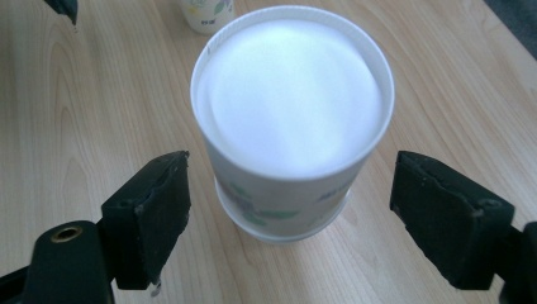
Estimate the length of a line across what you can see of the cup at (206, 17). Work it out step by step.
Physical span ~ 5.0 cm
Edge pixels: (185, 17), (233, 17)
Apparent span = 233 - 185 = 48 px
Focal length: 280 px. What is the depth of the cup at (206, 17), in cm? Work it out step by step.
Depth = focal length * physical span / apparent span = 280 * 5.0 / 48 = 29.2 cm
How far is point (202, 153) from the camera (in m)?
0.258
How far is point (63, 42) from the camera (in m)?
0.308
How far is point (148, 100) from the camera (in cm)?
27.9
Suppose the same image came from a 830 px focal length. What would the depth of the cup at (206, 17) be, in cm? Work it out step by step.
Depth = focal length * physical span / apparent span = 830 * 5.0 / 48 = 86.5 cm
